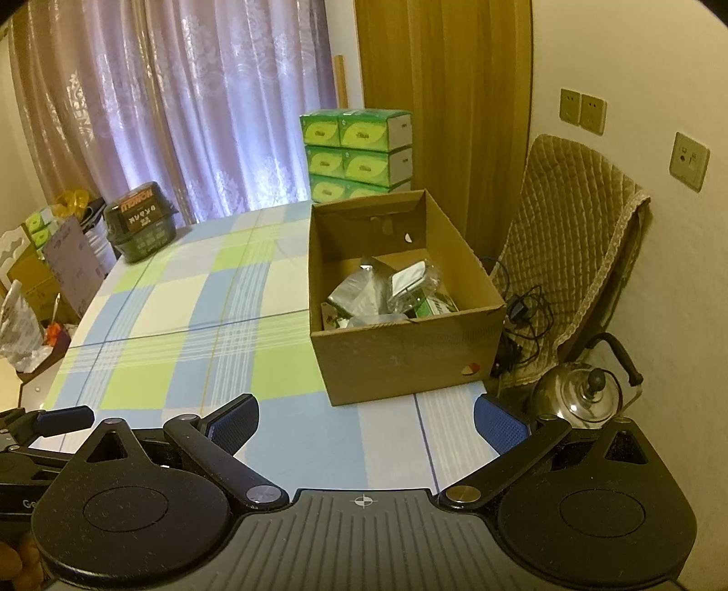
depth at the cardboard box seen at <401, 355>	14.7 inches.
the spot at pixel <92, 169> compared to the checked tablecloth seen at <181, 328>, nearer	The checked tablecloth seen at <181, 328>.
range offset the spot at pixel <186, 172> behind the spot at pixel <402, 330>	45.1 inches.
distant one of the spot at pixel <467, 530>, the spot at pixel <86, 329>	The spot at pixel <86, 329>.
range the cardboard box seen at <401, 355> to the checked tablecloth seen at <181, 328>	16.9 inches.
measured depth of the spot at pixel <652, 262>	20.6 inches.
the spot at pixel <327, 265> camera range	25.8 inches.
